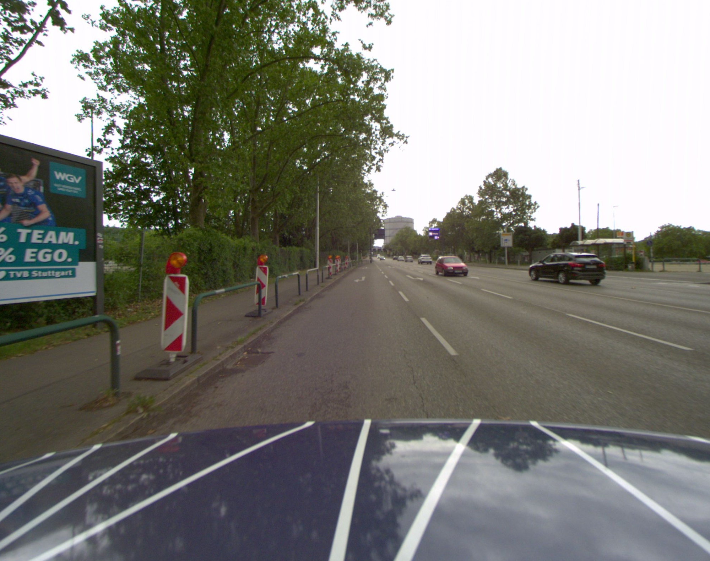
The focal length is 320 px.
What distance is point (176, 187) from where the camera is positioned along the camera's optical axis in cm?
2493

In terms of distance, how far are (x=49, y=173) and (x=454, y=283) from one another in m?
15.6

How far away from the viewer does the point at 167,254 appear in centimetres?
1054

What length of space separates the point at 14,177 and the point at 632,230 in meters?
34.2

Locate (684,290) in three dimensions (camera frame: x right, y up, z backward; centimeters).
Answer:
(1385, -41, -1298)

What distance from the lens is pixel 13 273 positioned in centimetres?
560

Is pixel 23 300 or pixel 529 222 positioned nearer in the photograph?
pixel 23 300

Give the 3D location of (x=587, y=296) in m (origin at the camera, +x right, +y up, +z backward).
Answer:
(8.34, -0.56, -11.19)

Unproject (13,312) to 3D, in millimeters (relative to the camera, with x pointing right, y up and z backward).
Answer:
(-5828, -533, -5882)

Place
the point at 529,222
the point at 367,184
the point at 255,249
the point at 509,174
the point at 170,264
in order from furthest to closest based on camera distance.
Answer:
the point at 367,184 → the point at 509,174 → the point at 529,222 → the point at 255,249 → the point at 170,264

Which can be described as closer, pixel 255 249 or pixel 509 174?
pixel 255 249

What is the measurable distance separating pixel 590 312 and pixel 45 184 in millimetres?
12117

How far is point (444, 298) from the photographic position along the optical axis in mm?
11709

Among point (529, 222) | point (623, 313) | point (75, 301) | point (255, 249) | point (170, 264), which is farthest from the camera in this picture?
point (529, 222)

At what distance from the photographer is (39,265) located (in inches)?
232

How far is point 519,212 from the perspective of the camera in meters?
43.5

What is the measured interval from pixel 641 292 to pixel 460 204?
53.0m

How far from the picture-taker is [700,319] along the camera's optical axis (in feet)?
23.8

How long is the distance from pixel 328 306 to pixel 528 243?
1507 inches

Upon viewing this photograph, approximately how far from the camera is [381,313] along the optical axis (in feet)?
30.0

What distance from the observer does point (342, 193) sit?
37.7 m

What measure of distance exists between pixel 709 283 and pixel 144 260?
2544 centimetres

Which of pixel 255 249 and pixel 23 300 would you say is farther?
pixel 255 249
